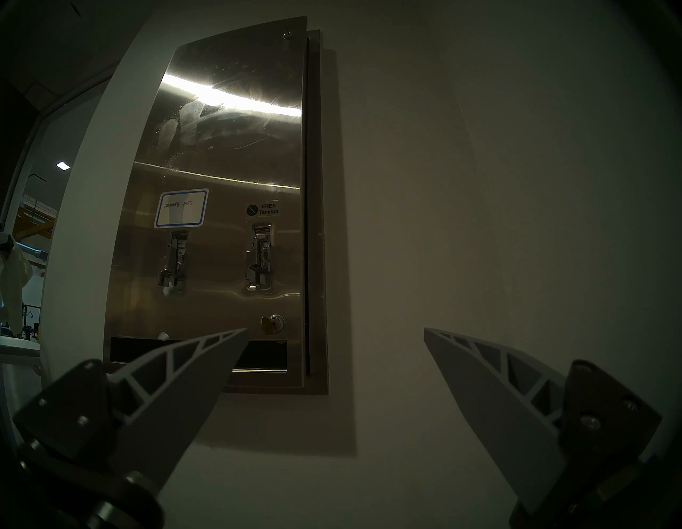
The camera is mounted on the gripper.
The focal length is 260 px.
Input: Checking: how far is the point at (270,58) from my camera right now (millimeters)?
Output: 421 millimeters
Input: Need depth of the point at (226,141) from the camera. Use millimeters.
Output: 379 millimeters
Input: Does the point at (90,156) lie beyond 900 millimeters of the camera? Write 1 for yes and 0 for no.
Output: 0
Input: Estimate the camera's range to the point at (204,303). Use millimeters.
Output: 321 millimeters
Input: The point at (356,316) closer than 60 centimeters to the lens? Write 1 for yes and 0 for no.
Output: 1
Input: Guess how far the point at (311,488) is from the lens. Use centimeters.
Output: 29.7 centimeters
